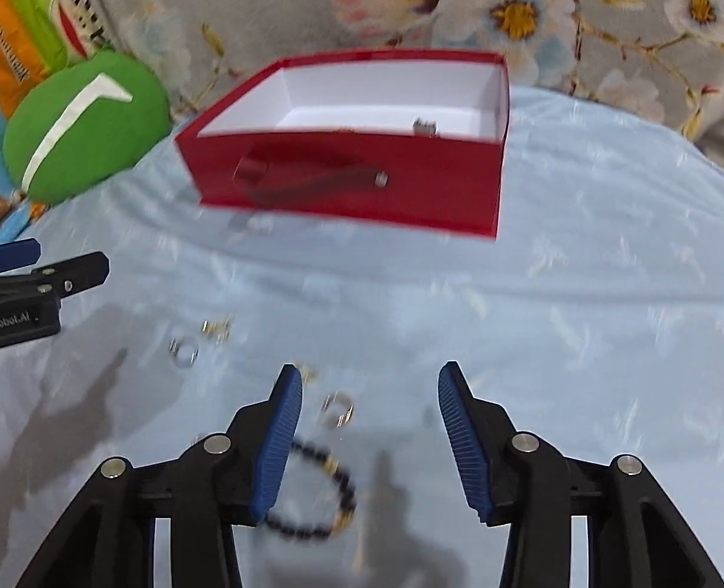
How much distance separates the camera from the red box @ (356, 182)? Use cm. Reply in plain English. The camera sees the red box @ (356, 182) at a depth of 29.4 cm.
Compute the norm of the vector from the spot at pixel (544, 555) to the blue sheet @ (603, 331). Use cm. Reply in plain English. The estimated distance from the blue sheet @ (603, 331) to the spot at pixel (544, 555) is 22.1 cm.
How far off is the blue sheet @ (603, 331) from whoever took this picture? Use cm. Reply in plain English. The range from the camera to the blue sheet @ (603, 331) is 21.6 cm.
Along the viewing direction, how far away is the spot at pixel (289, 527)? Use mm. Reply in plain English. The spot at pixel (289, 527) lies at roughly 154 mm from the camera.
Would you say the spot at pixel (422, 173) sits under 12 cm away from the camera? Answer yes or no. No.
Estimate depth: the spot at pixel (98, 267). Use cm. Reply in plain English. The spot at pixel (98, 267) sits 16.2 cm from the camera.
